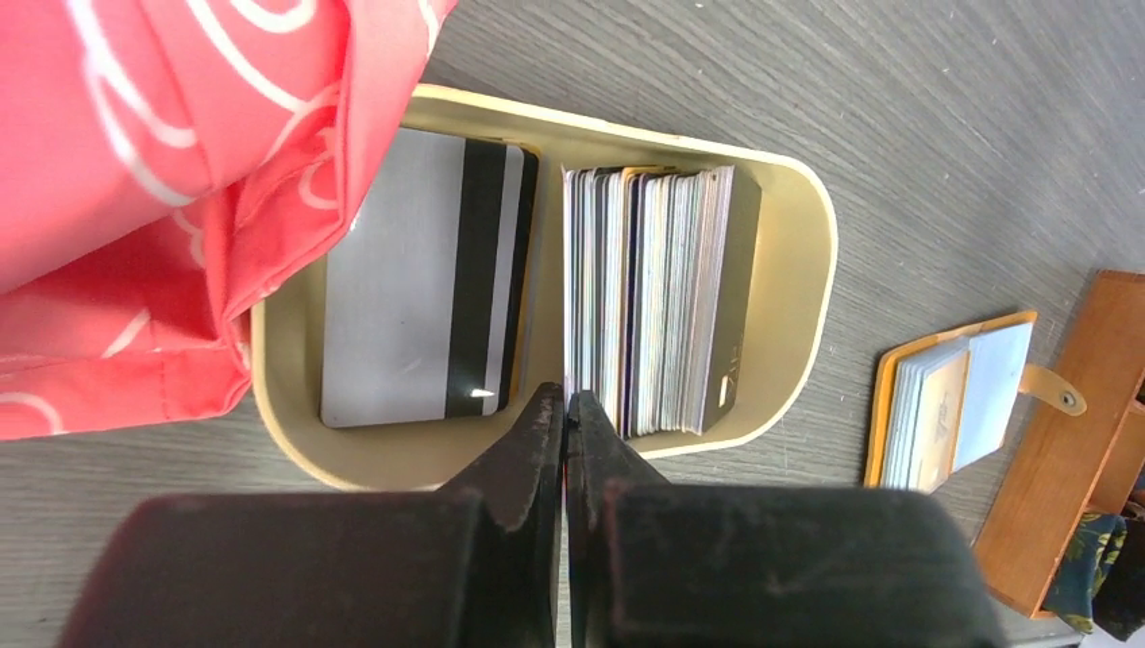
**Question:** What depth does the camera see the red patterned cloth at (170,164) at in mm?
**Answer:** 80 mm.

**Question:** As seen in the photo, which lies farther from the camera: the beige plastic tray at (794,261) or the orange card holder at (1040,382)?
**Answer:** The orange card holder.

